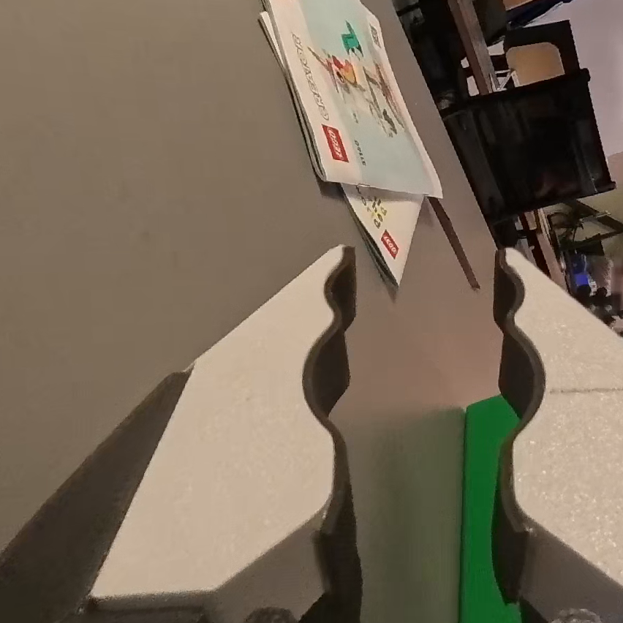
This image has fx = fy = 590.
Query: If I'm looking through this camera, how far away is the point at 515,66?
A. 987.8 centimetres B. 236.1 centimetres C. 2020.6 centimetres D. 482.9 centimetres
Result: B
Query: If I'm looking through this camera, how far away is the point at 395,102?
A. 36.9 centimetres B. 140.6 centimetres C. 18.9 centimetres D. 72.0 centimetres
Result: A
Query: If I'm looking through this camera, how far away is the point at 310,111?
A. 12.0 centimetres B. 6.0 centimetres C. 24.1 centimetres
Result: C
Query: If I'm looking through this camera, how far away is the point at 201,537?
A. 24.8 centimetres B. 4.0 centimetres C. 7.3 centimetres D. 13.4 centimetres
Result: C
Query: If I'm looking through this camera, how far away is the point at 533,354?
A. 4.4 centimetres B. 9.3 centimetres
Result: B
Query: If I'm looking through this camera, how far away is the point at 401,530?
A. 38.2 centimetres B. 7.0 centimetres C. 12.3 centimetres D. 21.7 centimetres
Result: D
